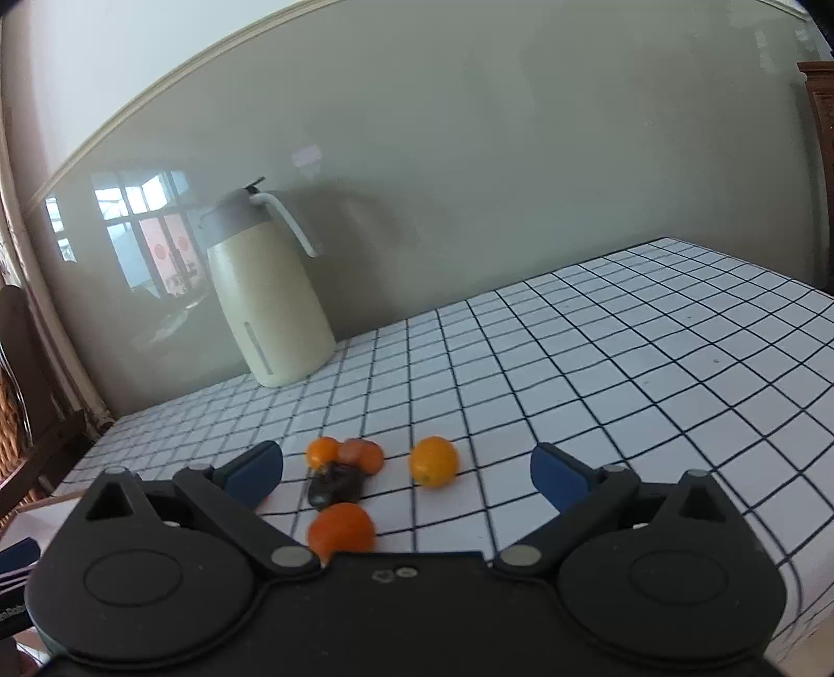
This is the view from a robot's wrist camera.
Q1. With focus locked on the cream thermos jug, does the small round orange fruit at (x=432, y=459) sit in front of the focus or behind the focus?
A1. In front of the focus.

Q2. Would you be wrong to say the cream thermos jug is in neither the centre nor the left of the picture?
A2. Yes.

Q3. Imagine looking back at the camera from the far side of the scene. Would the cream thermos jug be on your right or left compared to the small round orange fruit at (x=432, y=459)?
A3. Right.

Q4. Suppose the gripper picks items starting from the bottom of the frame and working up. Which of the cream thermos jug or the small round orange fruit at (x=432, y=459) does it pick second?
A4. The cream thermos jug.

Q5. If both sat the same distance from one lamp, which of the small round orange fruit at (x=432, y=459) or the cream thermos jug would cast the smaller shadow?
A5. The small round orange fruit.

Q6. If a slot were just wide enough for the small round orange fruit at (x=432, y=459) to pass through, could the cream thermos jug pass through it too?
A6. No.

